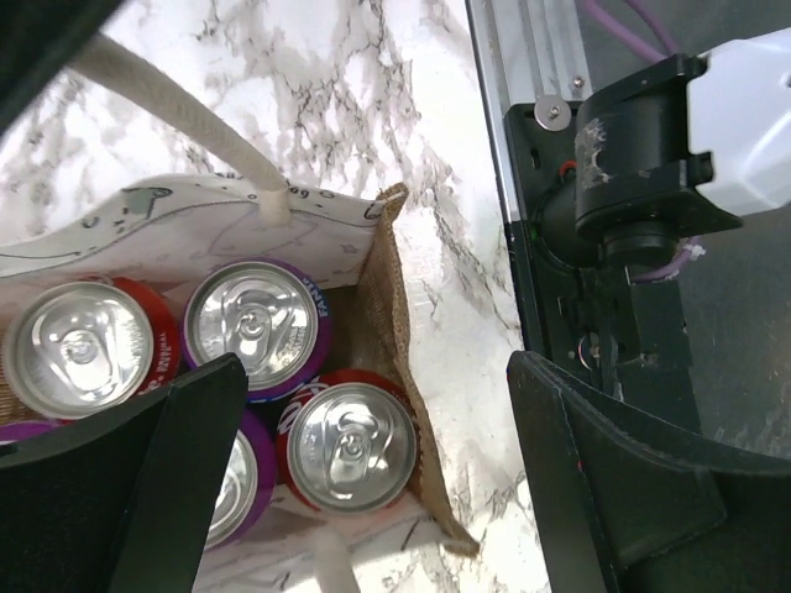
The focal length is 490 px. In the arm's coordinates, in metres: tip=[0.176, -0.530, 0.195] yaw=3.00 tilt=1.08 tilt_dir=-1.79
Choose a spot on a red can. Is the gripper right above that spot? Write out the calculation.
Red can: at (347, 441)
Spot straight below the gripper: (360, 374)
Offset right in the picture ≈ -0.005 m
Offset up in the picture ≈ -0.028 m
Picture right, in the arm's axes = (cos(yaw), sin(yaw)) = (cos(3.00), sin(3.00)) = (-0.990, 0.141)
Picture up, in the arm's axes = (-sin(yaw), cos(yaw)) = (-0.141, -0.990)
Move = offset right · picture right + offset up · picture up = -0.005 · (-0.990, 0.141) + (-0.028) · (-0.141, -0.990) = (0.009, 0.027) m
New position = tip + move = (0.176, -0.530) + (0.009, 0.027) = (0.185, -0.503) m
Length of the move = √(0.009² + 0.027²) = 0.028 m
Lined up (within 0.02 m)? 0.028 ≥ 0.02, so no
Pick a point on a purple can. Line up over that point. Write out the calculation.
Purple can: at (256, 309)
Spot straight below the gripper: (360, 374)
Offset right in the picture ≈ -0.045 m
Offset up in the picture ≈ 0.026 m
Picture right, in the arm's axes = (cos(yaw), sin(yaw)) = (cos(3.00), sin(3.00)) = (-0.990, 0.141)
Picture up, in the arm's axes = (-sin(yaw), cos(yaw)) = (-0.141, -0.990)
Move = offset right · picture right + offset up · picture up = -0.045 · (-0.990, 0.141) + 0.026 · (-0.141, -0.990) = (0.041, -0.032) m
New position = tip + move = (0.176, -0.530) + (0.041, -0.032) = (0.217, -0.562) m
Length of the move = √(0.041² + (-0.032)²) = 0.052 m
Lined up before moving (within 0.02 m)? 0.052 ≥ 0.02, so no
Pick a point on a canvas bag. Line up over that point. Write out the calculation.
Canvas bag: at (166, 229)
Spot straight below the gripper: (360, 374)
Offset right in the picture ≈ -0.078 m
Offset up in the picture ≈ 0.054 m
Picture right, in the arm's axes = (cos(yaw), sin(yaw)) = (cos(3.00), sin(3.00)) = (-0.990, 0.141)
Picture up, in the arm's axes = (-sin(yaw), cos(yaw)) = (-0.141, -0.990)
Move = offset right · picture right + offset up · picture up = -0.078 · (-0.990, 0.141) + 0.054 · (-0.141, -0.990) = (0.070, -0.064) m
New position = tip + move = (0.176, -0.530) + (0.070, -0.064) = (0.246, -0.594) m
Length of the move = √(0.070² + (-0.064)²) = 0.095 m
Lined up before moving (within 0.02 m)? 0.095 ≥ 0.02, so no
